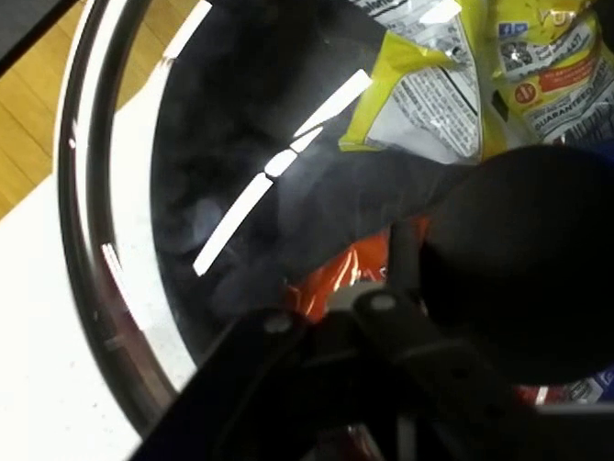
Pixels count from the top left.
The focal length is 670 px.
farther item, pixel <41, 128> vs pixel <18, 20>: pixel <41, 128>
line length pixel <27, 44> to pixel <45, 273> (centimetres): 12.3
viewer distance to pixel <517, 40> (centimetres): 22.7
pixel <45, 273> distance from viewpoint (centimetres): 34.8
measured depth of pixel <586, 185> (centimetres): 14.5
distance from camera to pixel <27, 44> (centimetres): 37.4
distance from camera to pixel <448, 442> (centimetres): 8.5
